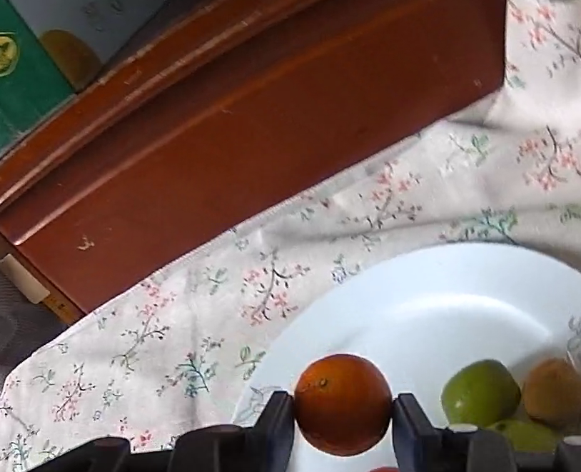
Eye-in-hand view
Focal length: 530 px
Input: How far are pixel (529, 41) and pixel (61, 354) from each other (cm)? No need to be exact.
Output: 45 centimetres.
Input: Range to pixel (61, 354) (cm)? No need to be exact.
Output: 44 centimetres.
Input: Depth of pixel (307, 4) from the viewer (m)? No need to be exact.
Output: 0.29 metres.
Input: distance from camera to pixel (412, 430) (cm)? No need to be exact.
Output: 10 centimetres.
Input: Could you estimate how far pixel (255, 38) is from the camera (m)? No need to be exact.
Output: 0.31 metres.
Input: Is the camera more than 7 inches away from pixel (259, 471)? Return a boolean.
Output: False
